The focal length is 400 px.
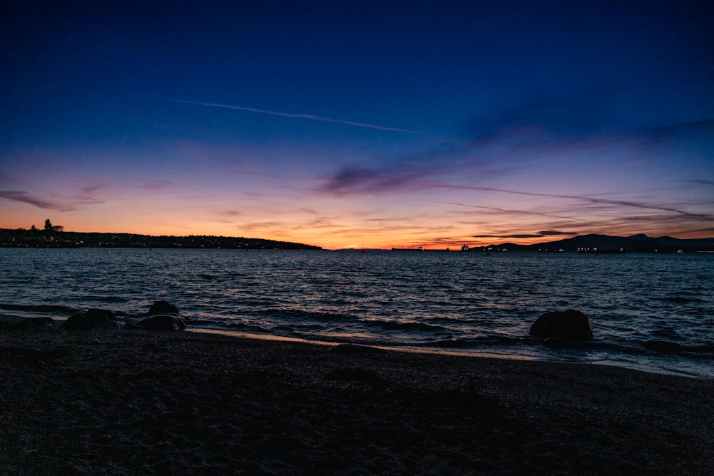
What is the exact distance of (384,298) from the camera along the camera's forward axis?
3544 centimetres

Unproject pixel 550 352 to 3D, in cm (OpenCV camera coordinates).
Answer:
(847, 502, 1728)

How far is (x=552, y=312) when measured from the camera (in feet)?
67.3

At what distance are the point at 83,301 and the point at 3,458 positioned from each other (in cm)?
2778

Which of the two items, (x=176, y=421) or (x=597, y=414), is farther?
(x=597, y=414)

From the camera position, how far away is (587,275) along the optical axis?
7475cm

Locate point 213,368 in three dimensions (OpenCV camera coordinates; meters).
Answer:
(-4.35, 3.95, 11.95)

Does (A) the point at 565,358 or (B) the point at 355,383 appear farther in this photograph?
(A) the point at 565,358

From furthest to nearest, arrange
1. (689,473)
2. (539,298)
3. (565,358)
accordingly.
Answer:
(539,298) → (565,358) → (689,473)

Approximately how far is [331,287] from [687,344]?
32034 millimetres

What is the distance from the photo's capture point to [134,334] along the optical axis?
17594 mm

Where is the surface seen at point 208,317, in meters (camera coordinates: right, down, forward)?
(-9.12, 4.92, 24.36)

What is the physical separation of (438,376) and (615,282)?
56.1m

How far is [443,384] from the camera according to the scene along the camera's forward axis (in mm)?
11305

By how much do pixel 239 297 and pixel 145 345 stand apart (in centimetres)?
1877

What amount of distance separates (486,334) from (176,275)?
1953 inches

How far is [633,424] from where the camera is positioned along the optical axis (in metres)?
8.78

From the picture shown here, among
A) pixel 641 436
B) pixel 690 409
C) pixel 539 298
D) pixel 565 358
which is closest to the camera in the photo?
pixel 641 436

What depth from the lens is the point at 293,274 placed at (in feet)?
220

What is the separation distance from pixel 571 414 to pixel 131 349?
46.4 ft

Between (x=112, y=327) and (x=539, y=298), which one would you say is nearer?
(x=112, y=327)

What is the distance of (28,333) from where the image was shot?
54.1 feet

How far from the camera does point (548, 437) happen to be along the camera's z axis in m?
7.82
